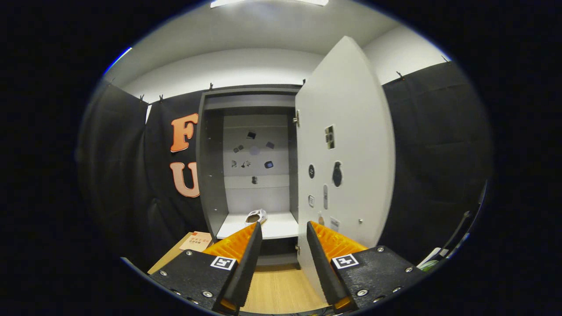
measured depth of point x=223, y=234:
45.4 centimetres
estimated 3D distance, point x=399, y=218 to point x=223, y=234:
105.1 centimetres
nearest pick (point x=225, y=133, point x=197, y=219):
point x=225, y=133
point x=399, y=218 distance from lens:
67.6 centimetres
point x=265, y=121 depth:
74.3 centimetres
camera depth of point x=394, y=93:
67.1 centimetres
point x=297, y=242 depth:
47.3 centimetres
direct distance point x=265, y=121–point x=225, y=133:
23.0 centimetres
